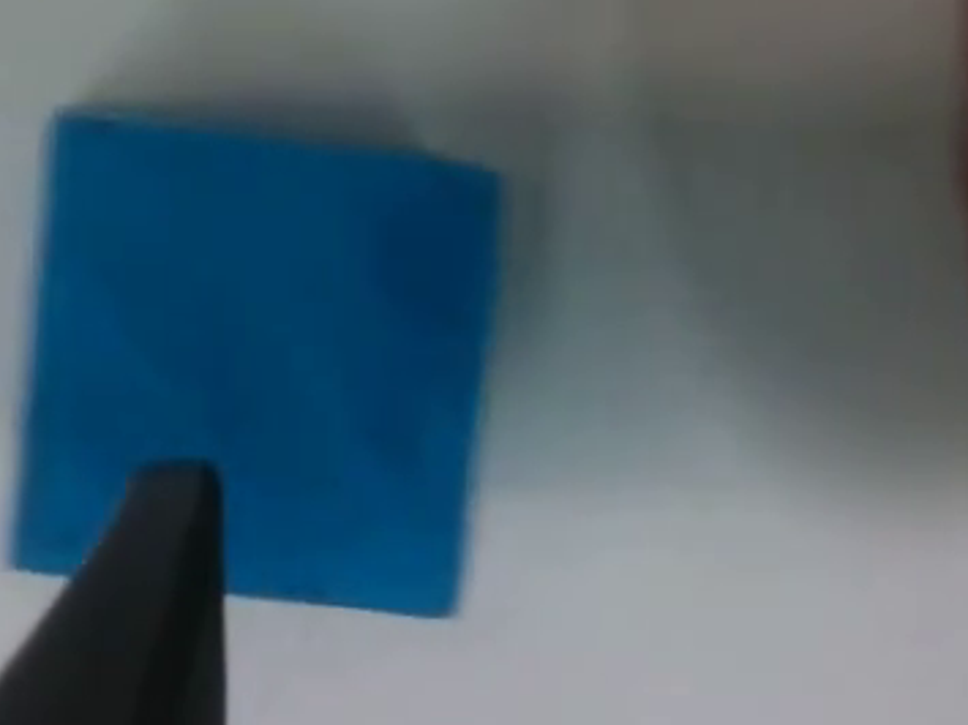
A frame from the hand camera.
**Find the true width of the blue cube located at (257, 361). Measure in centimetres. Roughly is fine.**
5 cm

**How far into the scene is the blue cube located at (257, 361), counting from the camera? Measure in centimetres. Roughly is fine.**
18 cm

